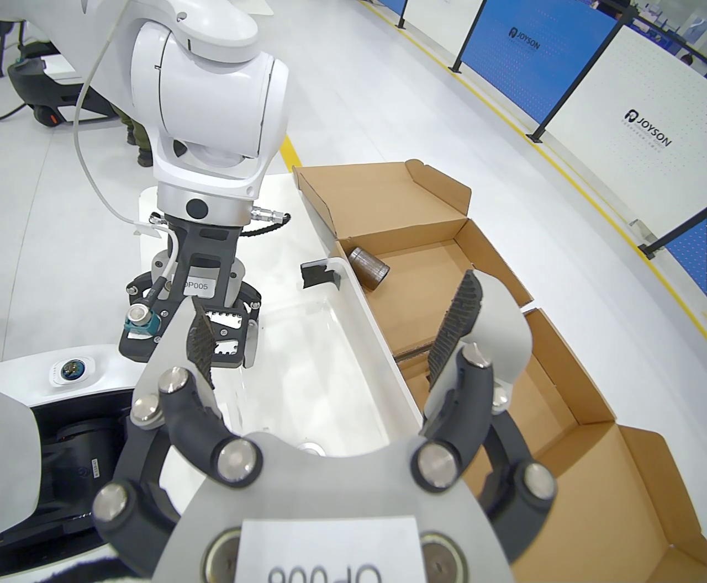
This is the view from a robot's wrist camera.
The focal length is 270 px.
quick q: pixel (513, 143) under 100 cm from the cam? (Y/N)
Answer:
N
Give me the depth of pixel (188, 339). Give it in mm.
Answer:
90
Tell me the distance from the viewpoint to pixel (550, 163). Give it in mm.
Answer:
2284
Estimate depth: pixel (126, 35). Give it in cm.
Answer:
15.5
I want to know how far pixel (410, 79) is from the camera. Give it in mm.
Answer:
2643
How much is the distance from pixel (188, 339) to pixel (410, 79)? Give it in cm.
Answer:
342.9
